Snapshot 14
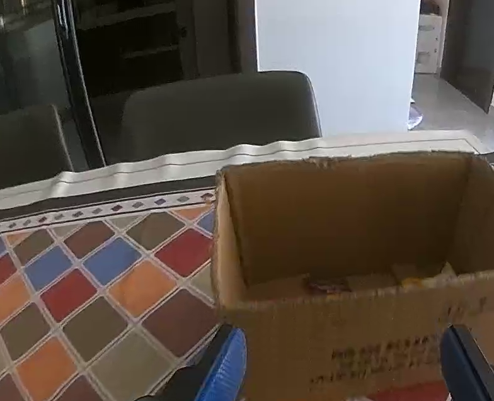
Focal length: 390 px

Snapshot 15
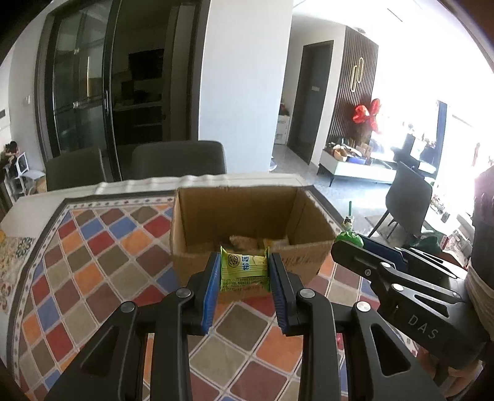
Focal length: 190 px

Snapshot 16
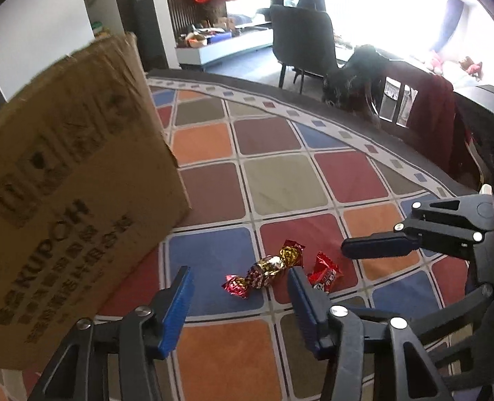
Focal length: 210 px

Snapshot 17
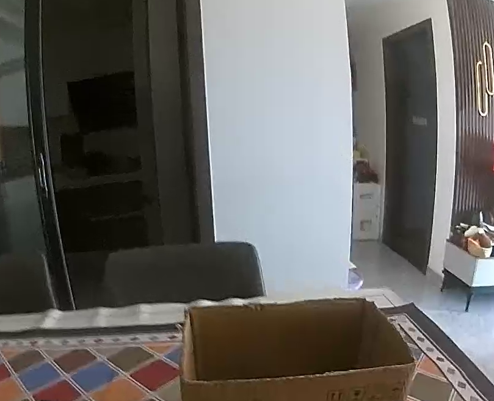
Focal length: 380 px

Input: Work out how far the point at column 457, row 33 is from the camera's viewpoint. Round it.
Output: I'd estimate 220 centimeters.
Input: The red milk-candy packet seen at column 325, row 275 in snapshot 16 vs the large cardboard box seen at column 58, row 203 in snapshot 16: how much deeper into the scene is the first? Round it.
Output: About 6 centimeters.
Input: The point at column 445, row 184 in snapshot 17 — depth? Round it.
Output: Approximately 254 centimeters.
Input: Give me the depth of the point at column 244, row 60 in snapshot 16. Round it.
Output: It's about 230 centimeters away.
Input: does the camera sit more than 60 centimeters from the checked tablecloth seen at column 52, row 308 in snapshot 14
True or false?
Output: false
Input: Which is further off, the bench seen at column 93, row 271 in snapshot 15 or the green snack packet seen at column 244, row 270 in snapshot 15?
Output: Farther: the bench
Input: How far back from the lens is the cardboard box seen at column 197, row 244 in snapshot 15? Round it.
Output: It's roughly 40 centimeters from the lens.
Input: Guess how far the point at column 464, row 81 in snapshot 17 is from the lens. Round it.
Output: Around 226 centimeters.
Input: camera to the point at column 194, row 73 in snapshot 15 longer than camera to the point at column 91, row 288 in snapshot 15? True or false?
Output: true
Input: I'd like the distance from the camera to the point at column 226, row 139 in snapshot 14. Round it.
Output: Estimated at 71 centimeters.
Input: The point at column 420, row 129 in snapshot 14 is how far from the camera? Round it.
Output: 233 centimeters, roughly.
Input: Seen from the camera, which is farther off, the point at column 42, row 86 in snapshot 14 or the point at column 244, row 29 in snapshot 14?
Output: The point at column 42, row 86 in snapshot 14 is further away.
